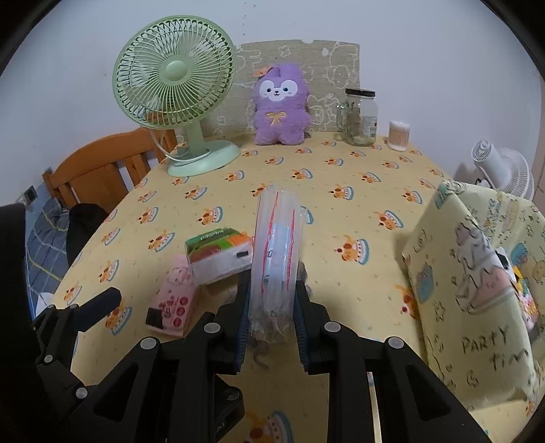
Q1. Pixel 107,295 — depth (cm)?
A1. 12.6 centimeters

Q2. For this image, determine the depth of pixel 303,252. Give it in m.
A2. 0.211 meters

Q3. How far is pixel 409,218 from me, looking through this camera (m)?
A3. 0.232 meters

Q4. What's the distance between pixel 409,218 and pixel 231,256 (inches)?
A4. 9.0 inches

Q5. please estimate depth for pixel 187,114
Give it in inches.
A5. 11.7 inches

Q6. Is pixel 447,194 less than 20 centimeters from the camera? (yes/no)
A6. yes

